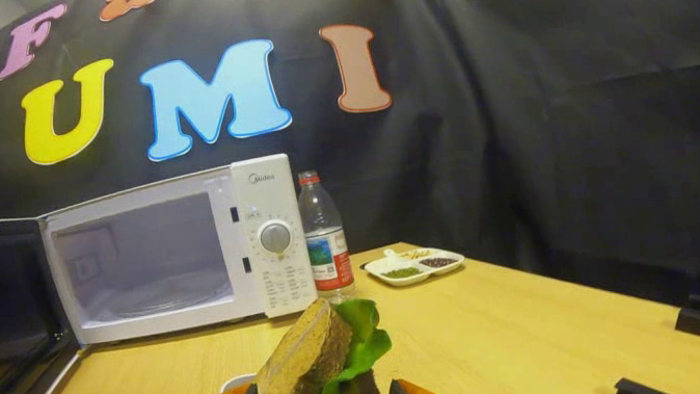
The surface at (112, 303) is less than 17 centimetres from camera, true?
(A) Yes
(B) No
B
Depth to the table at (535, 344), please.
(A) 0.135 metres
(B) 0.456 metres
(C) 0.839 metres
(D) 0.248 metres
D
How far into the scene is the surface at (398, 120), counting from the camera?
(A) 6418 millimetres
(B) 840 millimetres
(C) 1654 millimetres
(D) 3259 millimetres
B
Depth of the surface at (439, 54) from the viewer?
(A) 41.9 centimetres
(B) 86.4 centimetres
B
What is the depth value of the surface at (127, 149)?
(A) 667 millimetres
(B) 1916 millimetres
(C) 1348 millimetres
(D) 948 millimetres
A
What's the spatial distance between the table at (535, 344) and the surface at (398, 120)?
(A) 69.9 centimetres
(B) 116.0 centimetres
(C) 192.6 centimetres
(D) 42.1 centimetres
A
